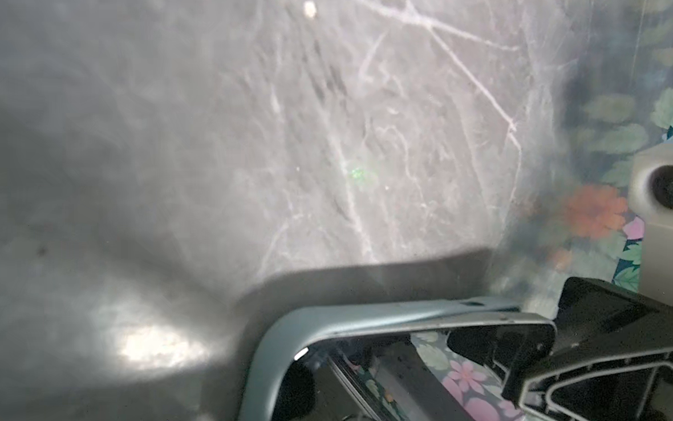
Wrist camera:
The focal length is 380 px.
1. What distance separates the phone case seen at (262, 362) from the camera?
[a] 20.1 centimetres [b] 13.3 centimetres [c] 8.8 centimetres [d] 30.4 centimetres
[c]
2. Of the spot at (0, 44) and the spot at (667, 174), which is a longer way from the camera?
[a] the spot at (0, 44) [b] the spot at (667, 174)
[b]
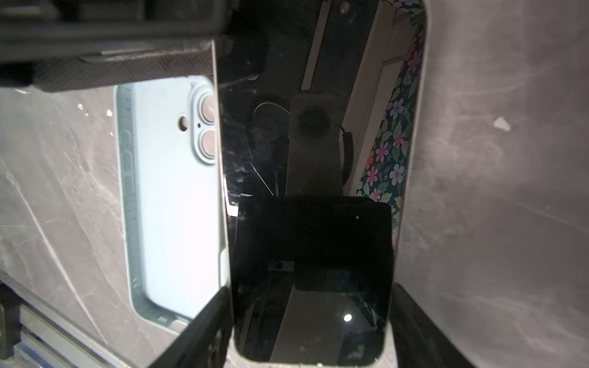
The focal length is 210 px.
3. What distance separates the spot at (392, 147) from the camera?
[a] 5.2 centimetres [b] 8.6 centimetres
[b]
4. Of the spot at (173, 295) and the spot at (448, 346), which is a longer way from the camera?
[a] the spot at (448, 346) [b] the spot at (173, 295)
[b]
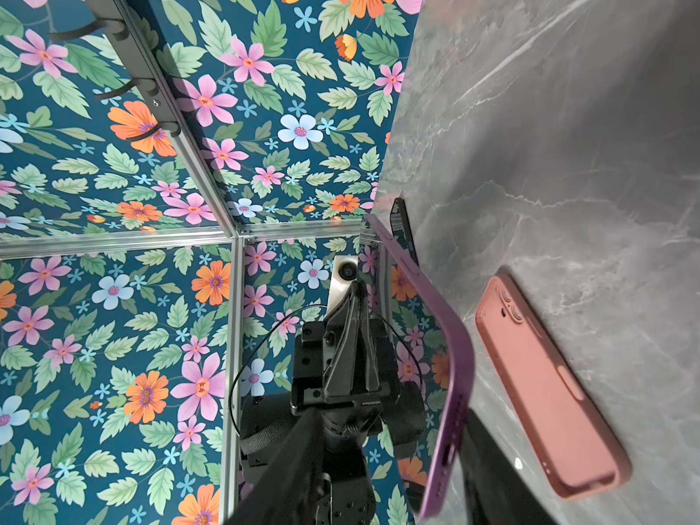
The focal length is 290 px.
5. What distance separates the salmon-pink phone case seen at (547, 390) from the camera?
[a] 21.3 centimetres [b] 12.7 centimetres [c] 35.9 centimetres
[a]
6. Of the spot at (286, 78) and the spot at (492, 148), which is a longer way from the camera?
[a] the spot at (286, 78) [b] the spot at (492, 148)
[a]
